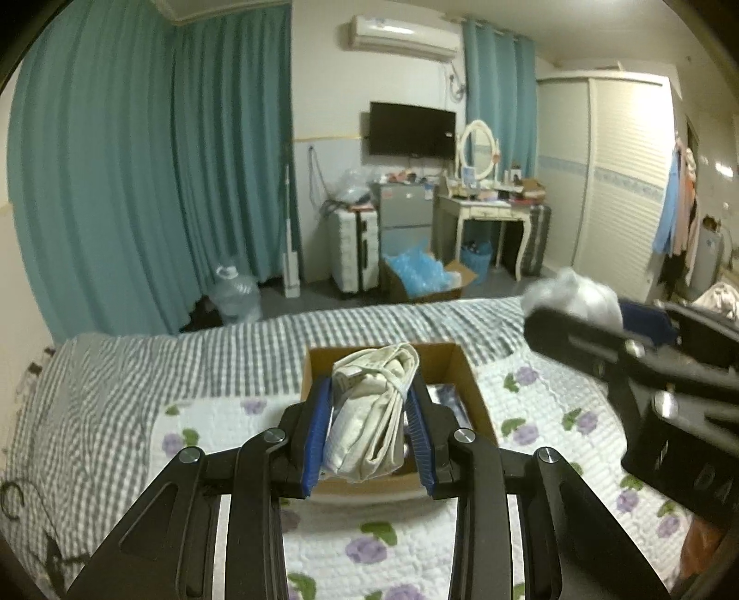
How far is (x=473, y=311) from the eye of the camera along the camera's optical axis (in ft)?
2.123

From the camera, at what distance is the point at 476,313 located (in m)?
0.640

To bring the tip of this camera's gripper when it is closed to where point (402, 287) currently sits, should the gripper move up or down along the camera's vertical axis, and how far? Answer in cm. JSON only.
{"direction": "up", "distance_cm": 16.5}

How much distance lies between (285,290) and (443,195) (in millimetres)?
1447

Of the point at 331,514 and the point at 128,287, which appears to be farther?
the point at 128,287

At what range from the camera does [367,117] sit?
1791 mm

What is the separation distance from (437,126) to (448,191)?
1.819ft

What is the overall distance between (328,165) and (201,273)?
4.281ft

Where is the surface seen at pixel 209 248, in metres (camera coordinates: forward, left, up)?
(1.981, 1.247, 0.487)

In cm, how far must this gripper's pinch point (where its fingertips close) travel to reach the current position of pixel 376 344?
41.5

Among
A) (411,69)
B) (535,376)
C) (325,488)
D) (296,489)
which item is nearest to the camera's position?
(296,489)

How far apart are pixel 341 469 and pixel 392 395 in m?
0.034

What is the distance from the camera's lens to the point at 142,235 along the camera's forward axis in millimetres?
1187

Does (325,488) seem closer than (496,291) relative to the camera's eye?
Yes

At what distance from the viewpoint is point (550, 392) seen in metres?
0.416

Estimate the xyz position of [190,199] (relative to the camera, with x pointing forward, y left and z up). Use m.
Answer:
(1.728, 1.319, 0.832)

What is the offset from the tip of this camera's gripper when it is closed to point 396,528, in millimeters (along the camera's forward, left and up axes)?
(140, -36, -232)

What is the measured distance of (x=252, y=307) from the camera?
1.621 metres

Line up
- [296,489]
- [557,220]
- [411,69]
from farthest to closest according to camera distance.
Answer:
[557,220], [411,69], [296,489]

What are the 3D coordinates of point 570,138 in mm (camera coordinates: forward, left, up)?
(1694, -1806, 1526)

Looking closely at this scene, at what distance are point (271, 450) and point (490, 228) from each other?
2649mm

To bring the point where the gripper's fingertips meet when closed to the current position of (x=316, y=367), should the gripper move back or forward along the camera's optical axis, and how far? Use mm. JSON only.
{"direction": "forward", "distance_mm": 260}

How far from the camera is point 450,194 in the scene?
6.588ft

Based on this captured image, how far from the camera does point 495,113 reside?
1.860 metres

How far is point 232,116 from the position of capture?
5.216ft

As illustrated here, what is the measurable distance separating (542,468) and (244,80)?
2.407m

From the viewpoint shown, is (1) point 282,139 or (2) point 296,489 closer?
(2) point 296,489
